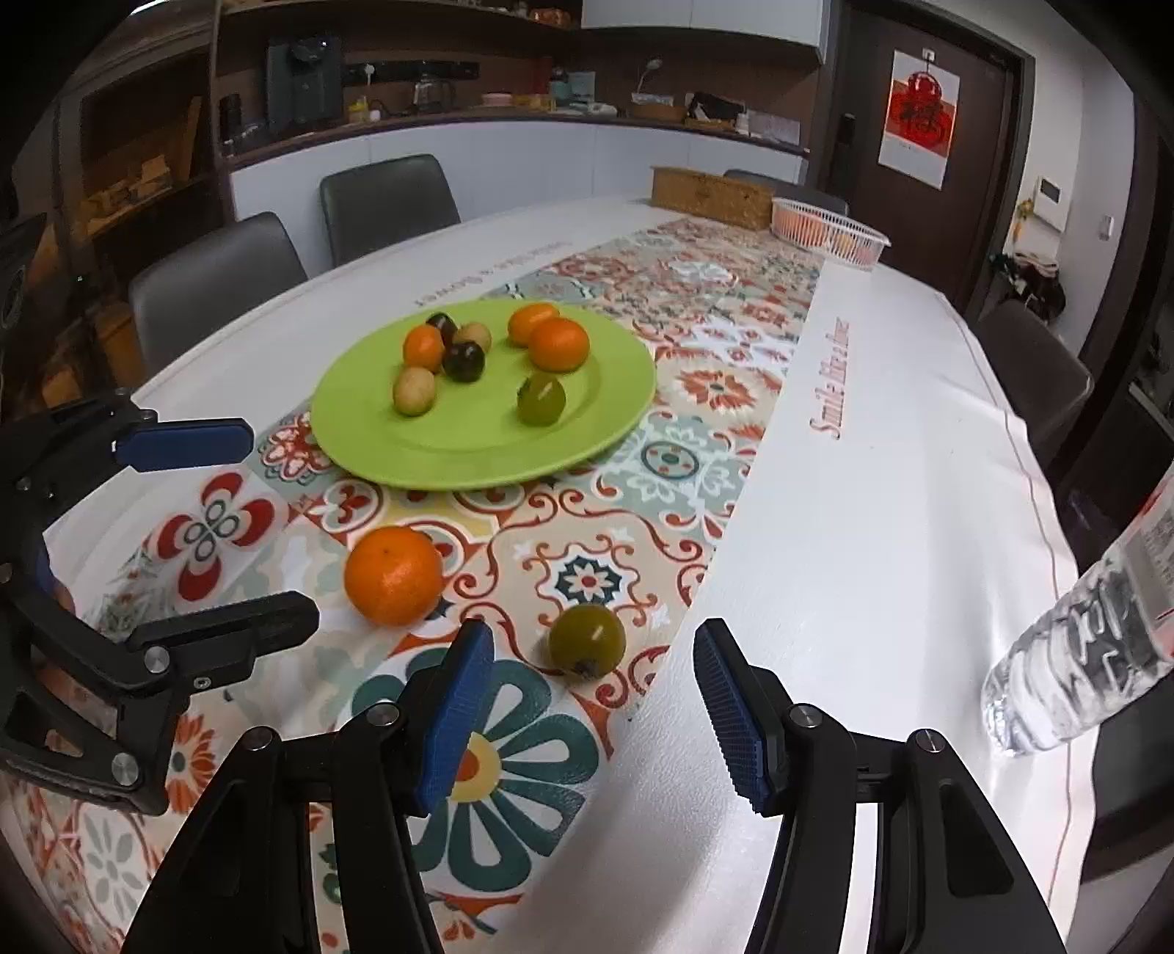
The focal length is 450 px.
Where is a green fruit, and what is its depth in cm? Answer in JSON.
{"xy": [585, 641], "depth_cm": 14.7}
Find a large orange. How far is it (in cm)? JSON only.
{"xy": [393, 581], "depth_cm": 14.9}
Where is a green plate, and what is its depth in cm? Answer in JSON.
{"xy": [470, 442], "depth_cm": 23.7}
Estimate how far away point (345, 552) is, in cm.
18.9
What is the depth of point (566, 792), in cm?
13.0
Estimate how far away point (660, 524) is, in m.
0.21
